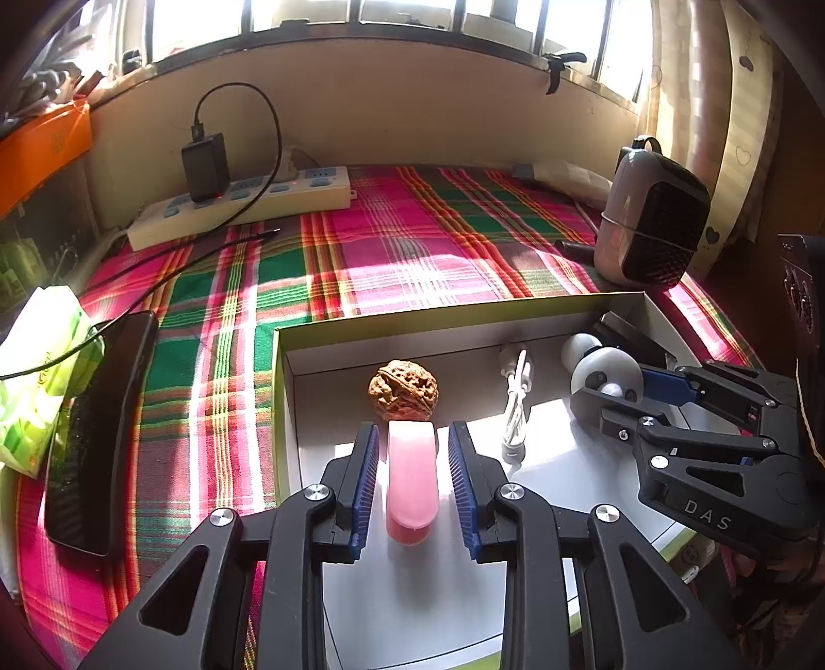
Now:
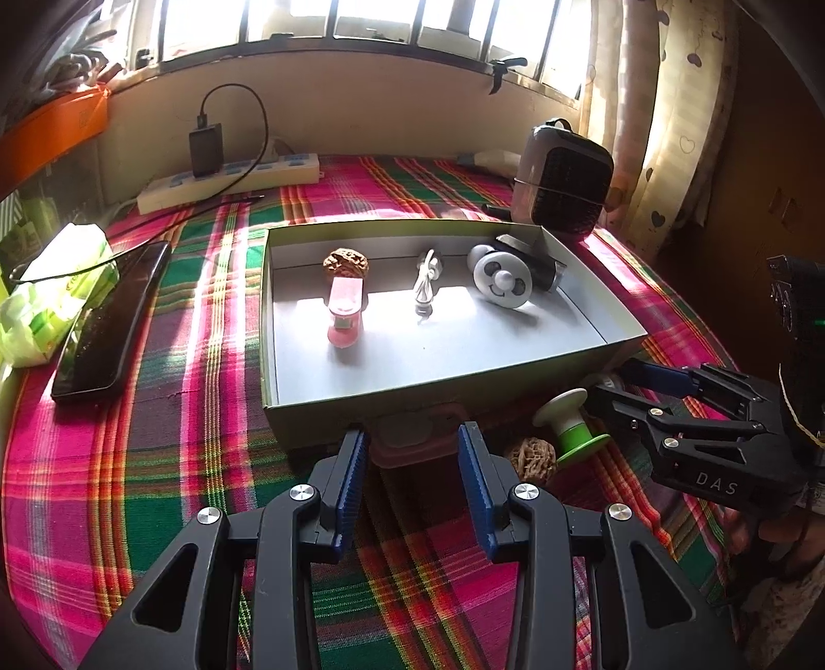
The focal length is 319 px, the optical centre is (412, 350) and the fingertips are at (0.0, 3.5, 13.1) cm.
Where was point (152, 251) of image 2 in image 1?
[134, 330]
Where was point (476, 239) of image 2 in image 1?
[571, 319]
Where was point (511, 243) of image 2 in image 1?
[615, 324]
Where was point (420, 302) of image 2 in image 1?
[511, 445]
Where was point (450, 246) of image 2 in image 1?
[539, 329]
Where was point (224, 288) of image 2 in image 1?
[226, 408]
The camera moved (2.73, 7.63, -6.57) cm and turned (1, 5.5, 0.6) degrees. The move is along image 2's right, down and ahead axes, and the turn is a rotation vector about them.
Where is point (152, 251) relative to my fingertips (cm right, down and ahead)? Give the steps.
Match in image 1: (134, 330)
Lens distortion: too large to triangulate
Depth ≈ 19.8 cm
Right of the camera ≈ -22.6 cm
Down from the camera ≈ -8.6 cm
From the fingertips = (right, down, depth) - fingertips = (-22.6, -8.6, 19.8) - (0.0, 3.5, 13.1) = (-22.6, -12.1, 6.7) cm
Between the fingers? no
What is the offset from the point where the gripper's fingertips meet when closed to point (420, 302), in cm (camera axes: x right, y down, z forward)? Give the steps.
Match in image 1: (511, 445)
Lens distortion: small
Corrected for the turn = (511, 445) rotated by (-1, -5.5, -0.6) degrees = (480, 448)
Parallax in y = 448 - 302 = 146 px
Pixels from centre = 448 - 350 = 98 px
Depth = (focal length · move down - pixels from centre · move ahead) / parallax = (319 · 7.63 - 98 · (-6.57)) / 146 = (2433.97 - (-643.86)) / 146 = 3077.83 / 146 = 21.1 cm
Right of the camera = (x - centre x) · depth / focal length = (420 - 412) · 21.1 / 319 = 0.5 cm
Down from the camera = (y - centre y) · depth / focal length = (302 - 350) · 21.1 / 319 = -3.2 cm
From the fingertips = (right, down, depth) - fingertips = (0.5, -3.2, 21.1) - (0.0, 3.5, 13.1) = (0.5, -6.7, 8.0) cm
Between the fingers? no
